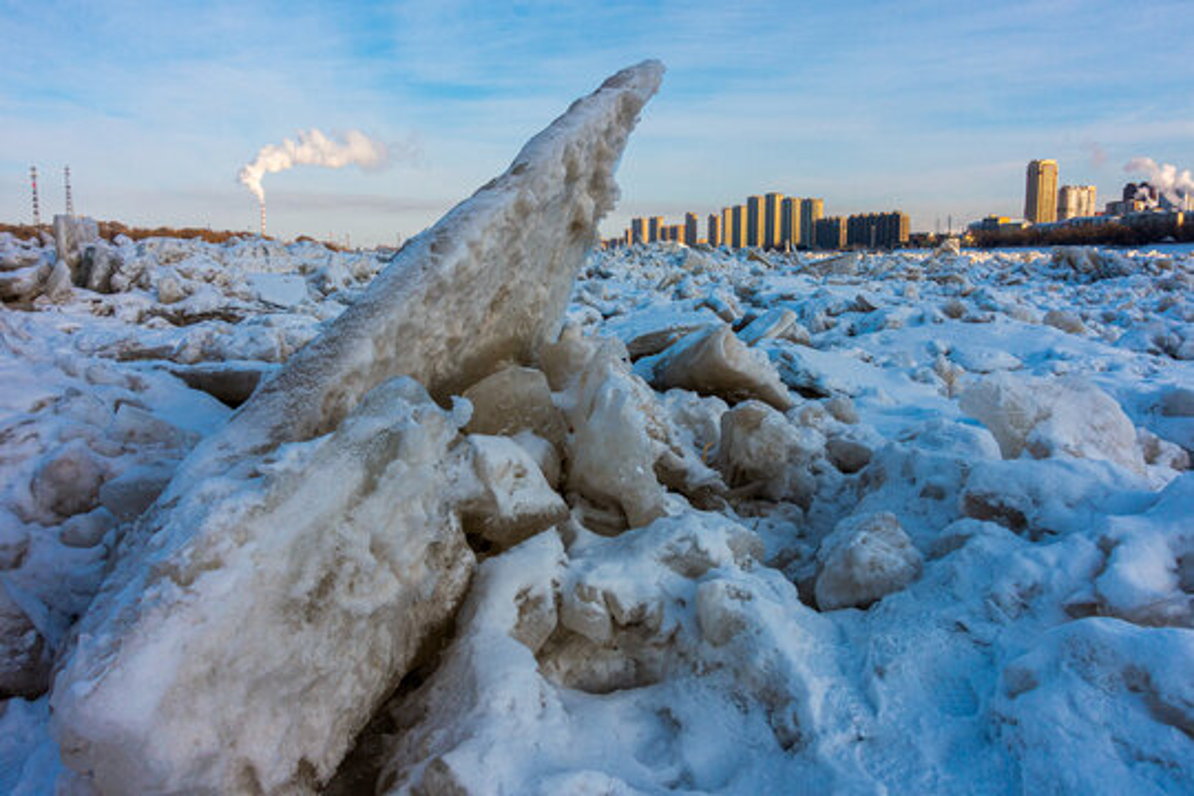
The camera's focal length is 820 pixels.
Checking: how far is the surface at 569,357 from my camera right now (meters)?
Answer: approximately 1.99 meters
the depth at the ice chunk seen at 458,284 (meters)?
Answer: approximately 1.83 meters
Distance from camera to the surface at 668,613: does it exceed 0.7 meters? Answer yes or no.
Answer: yes
The surface at 368,644 — depth (meters)?
Answer: approximately 1.68 meters
Give me the range from the camera to the surface at 376,606. (Unit: meters)
Answer: approximately 1.68 meters
